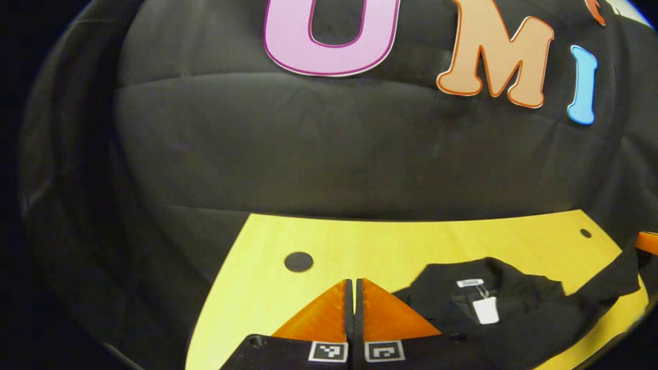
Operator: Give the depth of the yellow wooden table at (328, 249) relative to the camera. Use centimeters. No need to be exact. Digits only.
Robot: 40
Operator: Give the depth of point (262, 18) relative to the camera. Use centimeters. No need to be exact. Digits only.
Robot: 33
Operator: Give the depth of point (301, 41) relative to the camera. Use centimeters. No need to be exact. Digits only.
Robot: 36
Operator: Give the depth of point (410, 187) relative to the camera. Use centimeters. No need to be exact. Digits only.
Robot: 48
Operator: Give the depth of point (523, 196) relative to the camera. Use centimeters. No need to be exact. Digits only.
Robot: 47
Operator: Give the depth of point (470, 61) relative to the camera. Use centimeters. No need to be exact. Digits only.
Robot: 33
